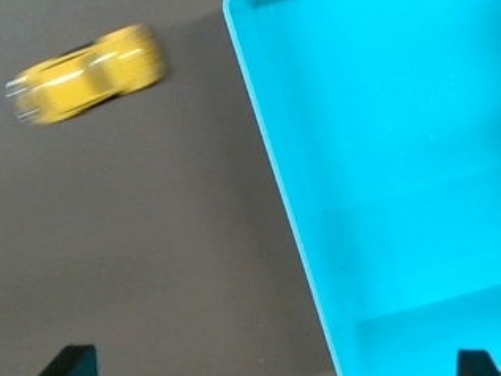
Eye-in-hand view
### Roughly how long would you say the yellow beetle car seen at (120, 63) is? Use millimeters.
124 mm

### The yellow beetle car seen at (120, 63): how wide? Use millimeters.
44 mm

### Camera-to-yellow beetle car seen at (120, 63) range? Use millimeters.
460 mm

